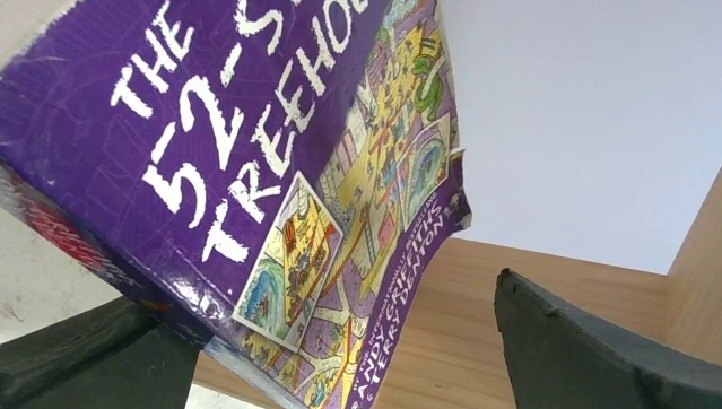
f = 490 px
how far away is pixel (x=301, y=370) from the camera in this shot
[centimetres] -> 14.1 cm
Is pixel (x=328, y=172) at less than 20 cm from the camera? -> yes
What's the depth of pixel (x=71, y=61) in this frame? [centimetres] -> 6.6 cm
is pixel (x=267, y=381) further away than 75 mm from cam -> yes
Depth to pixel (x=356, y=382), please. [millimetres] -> 188 mm
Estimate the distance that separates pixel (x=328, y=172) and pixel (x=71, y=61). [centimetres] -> 7.5 cm
